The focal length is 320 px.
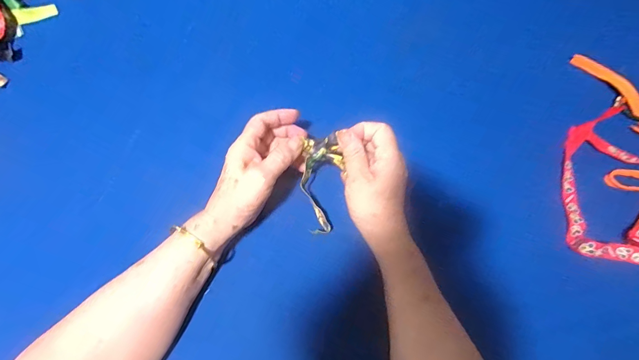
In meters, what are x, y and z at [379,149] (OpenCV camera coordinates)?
(0.063, -0.032, 0.335)

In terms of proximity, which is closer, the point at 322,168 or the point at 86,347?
the point at 86,347

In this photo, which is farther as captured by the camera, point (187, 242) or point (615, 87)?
point (615, 87)

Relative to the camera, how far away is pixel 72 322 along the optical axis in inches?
11.55

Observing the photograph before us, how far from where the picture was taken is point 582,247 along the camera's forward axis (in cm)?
38.2

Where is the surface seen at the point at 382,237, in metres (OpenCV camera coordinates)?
(0.064, 0.059, 0.322)

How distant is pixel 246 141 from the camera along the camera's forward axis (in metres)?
0.341

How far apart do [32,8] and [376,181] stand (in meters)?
0.585

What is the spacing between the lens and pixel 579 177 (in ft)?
1.595

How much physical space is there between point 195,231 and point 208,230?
13mm

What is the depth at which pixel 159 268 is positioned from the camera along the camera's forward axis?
1.038 ft

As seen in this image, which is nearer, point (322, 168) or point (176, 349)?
point (176, 349)

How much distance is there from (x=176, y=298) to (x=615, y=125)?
62.9 centimetres

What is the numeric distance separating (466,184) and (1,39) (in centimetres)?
76.1

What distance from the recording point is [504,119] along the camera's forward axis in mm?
533

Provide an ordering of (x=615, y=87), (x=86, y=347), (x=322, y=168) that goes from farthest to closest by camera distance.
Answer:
(x=615, y=87) > (x=322, y=168) > (x=86, y=347)

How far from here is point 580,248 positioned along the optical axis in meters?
0.383

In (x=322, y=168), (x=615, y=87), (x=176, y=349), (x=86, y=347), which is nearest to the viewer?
(x=86, y=347)

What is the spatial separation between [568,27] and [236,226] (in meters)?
0.603

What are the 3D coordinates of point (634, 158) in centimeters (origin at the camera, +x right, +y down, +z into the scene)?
(43.9, -3.0, 44.1)

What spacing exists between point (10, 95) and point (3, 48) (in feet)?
0.243

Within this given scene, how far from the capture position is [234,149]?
33.8cm

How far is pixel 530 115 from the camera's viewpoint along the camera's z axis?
51.8 cm
